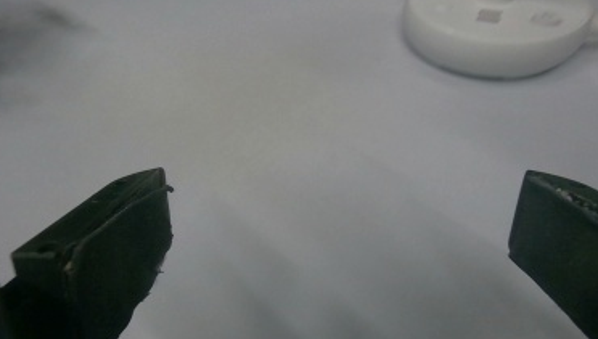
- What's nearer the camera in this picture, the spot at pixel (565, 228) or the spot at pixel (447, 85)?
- The spot at pixel (565, 228).
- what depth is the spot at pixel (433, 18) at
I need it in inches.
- 8.9 in.
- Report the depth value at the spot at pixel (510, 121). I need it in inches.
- 8.0 in.
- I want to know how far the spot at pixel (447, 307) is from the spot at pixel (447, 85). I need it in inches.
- 5.7 in.
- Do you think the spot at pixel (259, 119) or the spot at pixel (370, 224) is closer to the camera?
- The spot at pixel (370, 224).
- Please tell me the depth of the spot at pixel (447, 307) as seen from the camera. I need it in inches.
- 5.6 in.
